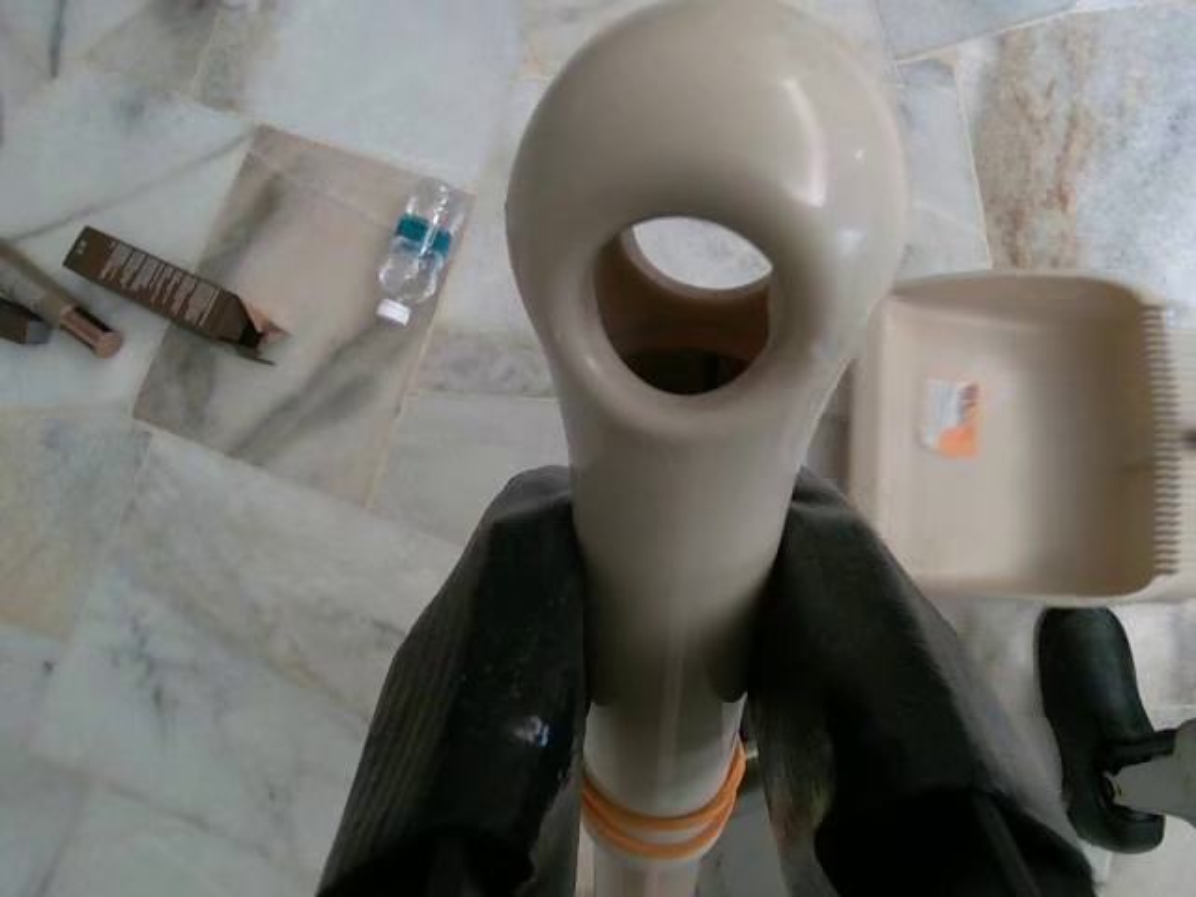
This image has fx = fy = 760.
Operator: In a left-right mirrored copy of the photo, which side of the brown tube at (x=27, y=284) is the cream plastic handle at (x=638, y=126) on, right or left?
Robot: Left.
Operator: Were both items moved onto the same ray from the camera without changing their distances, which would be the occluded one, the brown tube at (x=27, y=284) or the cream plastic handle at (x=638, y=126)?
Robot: The brown tube.
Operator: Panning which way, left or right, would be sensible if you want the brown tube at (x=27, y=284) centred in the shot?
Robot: Left.
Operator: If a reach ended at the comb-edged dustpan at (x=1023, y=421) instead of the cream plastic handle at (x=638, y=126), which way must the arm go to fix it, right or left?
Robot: Left.
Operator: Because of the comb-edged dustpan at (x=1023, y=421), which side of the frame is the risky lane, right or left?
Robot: Right.
